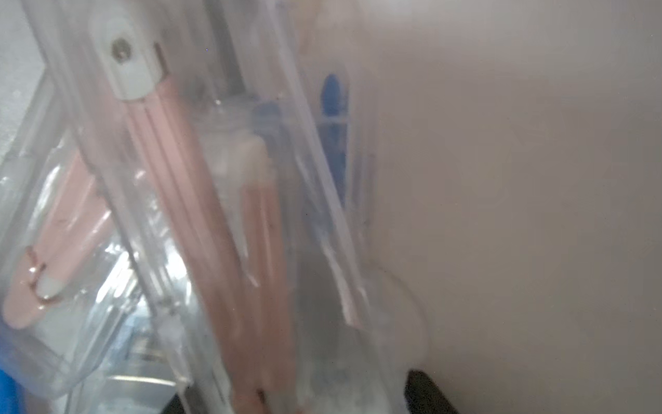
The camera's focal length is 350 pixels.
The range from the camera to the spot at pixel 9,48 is 8.4 centimeters.
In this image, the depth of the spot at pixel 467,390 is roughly 11.2 centimeters.
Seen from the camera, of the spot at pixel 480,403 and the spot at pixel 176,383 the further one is the spot at pixel 480,403.
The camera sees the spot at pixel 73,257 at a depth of 9.1 centimeters.
